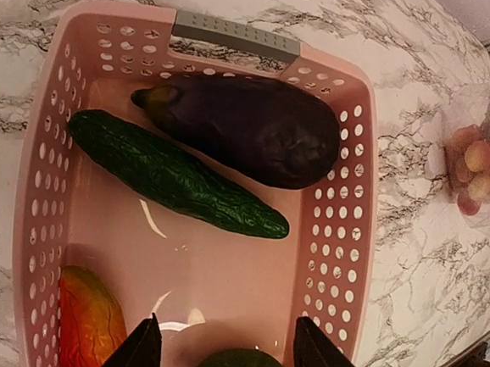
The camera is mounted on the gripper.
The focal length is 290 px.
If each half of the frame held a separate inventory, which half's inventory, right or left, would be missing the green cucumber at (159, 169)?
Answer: Right.
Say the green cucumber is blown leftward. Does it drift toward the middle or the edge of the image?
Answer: The edge.
